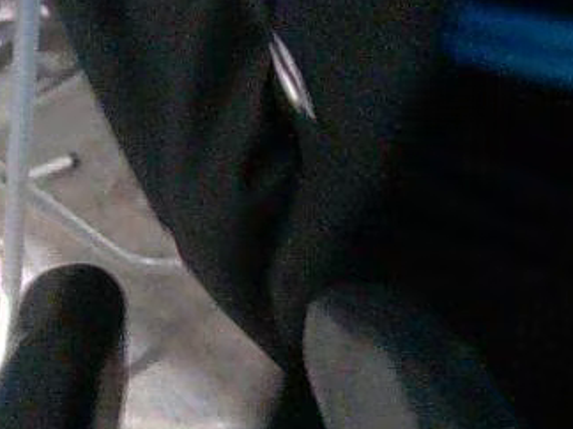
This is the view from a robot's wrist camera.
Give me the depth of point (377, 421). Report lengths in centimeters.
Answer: Roughly 7.8 cm.
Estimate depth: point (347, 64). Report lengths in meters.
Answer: Roughly 0.100 m.
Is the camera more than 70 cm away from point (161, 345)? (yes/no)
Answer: Yes.
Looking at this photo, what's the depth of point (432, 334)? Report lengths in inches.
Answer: Roughly 3.3 in.
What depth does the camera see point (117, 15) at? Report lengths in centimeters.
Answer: Roughly 14.8 cm.
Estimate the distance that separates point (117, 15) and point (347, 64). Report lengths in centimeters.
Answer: Roughly 6.7 cm.
